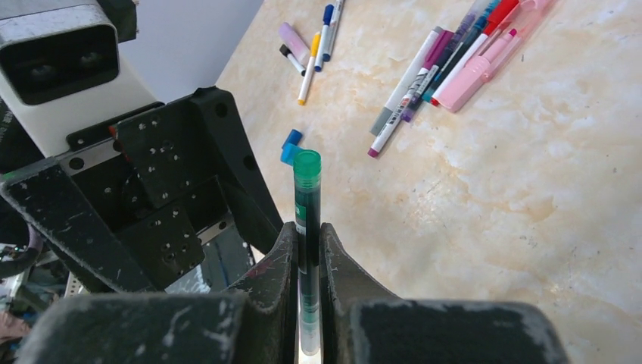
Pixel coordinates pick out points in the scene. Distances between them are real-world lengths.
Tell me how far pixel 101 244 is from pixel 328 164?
27.7cm

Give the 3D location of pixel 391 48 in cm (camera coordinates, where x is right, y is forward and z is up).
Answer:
(8.0, 37.4, 15.5)

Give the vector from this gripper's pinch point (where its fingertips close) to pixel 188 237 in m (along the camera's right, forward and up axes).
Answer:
(-0.077, 0.050, -0.012)

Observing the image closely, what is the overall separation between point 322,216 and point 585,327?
0.25 meters

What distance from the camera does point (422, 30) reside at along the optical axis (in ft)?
1.14

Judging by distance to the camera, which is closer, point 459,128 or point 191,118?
point 191,118

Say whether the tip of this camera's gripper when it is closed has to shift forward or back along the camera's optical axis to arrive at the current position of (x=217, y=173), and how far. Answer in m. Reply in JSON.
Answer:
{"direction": "forward", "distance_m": 0.047}

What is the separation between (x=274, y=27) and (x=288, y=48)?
0.12 metres

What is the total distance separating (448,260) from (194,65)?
72.7 cm

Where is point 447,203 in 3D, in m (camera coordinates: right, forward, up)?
(0.105, 0.274, -0.016)

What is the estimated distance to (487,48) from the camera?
0.28 m

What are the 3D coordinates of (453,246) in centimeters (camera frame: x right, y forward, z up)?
(10.5, 25.9, -5.0)

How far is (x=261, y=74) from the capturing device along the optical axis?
0.59 meters

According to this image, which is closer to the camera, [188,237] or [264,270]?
[264,270]

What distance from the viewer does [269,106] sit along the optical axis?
538 mm

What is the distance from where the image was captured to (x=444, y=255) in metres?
0.26

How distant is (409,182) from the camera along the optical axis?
30.7 centimetres

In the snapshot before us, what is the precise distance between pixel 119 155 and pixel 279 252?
0.12m

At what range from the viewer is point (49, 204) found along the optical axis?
13.2 centimetres

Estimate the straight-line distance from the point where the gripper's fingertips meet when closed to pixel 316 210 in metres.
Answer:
0.03

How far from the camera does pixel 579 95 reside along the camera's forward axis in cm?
22.6

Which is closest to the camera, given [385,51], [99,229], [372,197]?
[99,229]

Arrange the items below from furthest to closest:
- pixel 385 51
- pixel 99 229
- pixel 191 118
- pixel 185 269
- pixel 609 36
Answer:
pixel 385 51
pixel 609 36
pixel 185 269
pixel 191 118
pixel 99 229

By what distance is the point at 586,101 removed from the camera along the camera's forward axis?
22.3cm

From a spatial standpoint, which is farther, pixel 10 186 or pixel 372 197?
pixel 372 197

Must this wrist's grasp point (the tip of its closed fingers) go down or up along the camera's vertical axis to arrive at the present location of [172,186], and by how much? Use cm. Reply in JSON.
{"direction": "up", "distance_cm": 1.9}

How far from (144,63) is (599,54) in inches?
30.93
